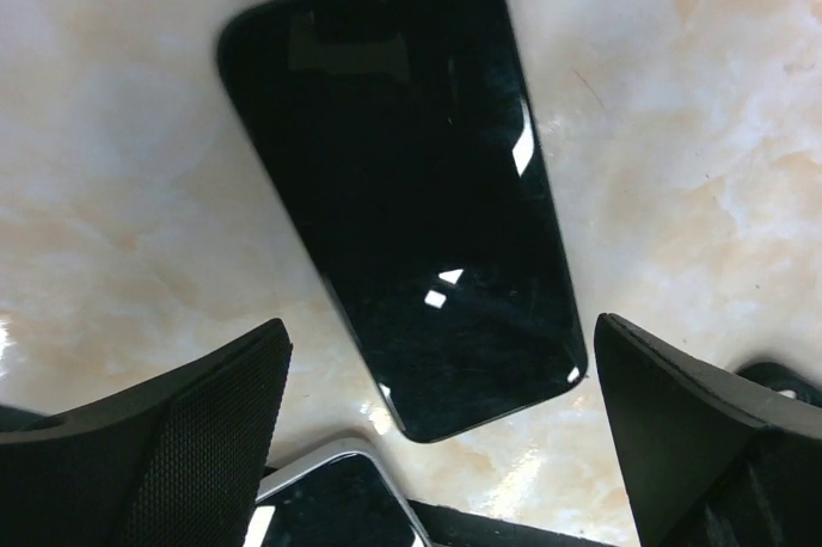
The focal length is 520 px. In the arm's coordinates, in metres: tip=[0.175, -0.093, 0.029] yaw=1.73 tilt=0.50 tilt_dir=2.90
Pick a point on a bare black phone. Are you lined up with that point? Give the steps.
Bare black phone: pixel (408, 201)
Spot straight below the gripper: (435, 307)
Offset right in the image: about -0.008 m
Offset up in the image: about 0.035 m
Image right, in the arm's axes = (cos(yaw), sin(yaw)) = (cos(1.73), sin(1.73)) = (-0.159, 0.987)
Image up, in the arm's axes = (-sin(yaw), cos(yaw)) = (-0.987, -0.159)
Move = offset right * image right + offset up * image up = -0.008 * (-0.159, 0.987) + 0.035 * (-0.987, -0.159) = (-0.033, -0.013) m
Goal = tip + move = (0.175, -0.093) + (-0.033, -0.013) = (0.142, -0.106) m
Length of the move = sqrt((-0.033)^2 + (-0.013)^2) = 0.035 m
Lined up (within 0.02 m)? 0.035 >= 0.02, so no
